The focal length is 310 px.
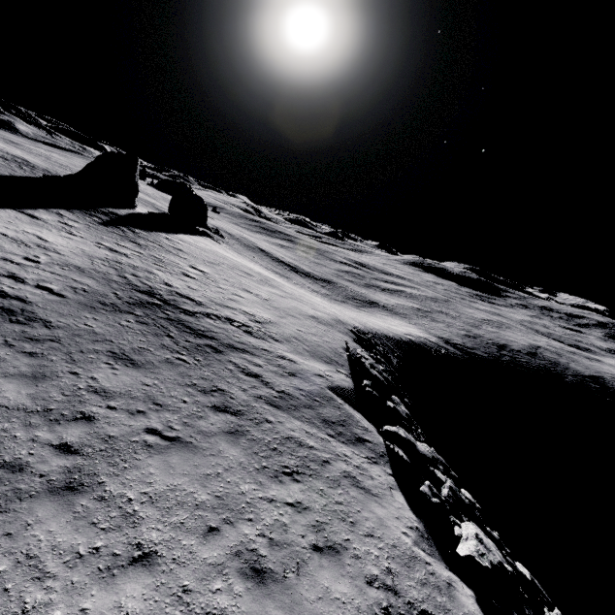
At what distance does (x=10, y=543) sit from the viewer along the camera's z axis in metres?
5.31

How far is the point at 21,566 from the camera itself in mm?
5100

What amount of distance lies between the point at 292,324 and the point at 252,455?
43.0 feet

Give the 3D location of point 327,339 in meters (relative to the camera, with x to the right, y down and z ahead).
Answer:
(1.39, 2.25, 21.92)

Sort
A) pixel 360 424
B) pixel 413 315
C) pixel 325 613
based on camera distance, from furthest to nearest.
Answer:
1. pixel 413 315
2. pixel 360 424
3. pixel 325 613

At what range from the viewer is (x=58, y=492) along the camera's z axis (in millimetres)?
6340

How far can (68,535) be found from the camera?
5703mm

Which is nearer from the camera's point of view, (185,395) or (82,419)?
(82,419)

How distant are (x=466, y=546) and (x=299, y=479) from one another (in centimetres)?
481

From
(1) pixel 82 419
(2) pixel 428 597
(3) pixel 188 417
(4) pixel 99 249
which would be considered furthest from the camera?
(4) pixel 99 249

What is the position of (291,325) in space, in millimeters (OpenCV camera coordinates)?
(-1125, 1265, 21499)

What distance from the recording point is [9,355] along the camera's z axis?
30.3 ft

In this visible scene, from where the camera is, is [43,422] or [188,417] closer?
[43,422]

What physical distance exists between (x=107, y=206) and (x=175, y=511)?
119 feet

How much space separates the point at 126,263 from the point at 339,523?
1910cm

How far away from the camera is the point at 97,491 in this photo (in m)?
6.62

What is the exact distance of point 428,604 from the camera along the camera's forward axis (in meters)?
6.86

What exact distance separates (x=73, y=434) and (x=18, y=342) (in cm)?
450

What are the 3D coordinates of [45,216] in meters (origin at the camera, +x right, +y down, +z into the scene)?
(-19.34, -6.66, 22.77)

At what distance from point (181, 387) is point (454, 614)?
31.0 ft

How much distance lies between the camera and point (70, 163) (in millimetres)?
54939

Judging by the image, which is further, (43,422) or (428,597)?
(43,422)

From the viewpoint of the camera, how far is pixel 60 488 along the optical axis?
21.1ft
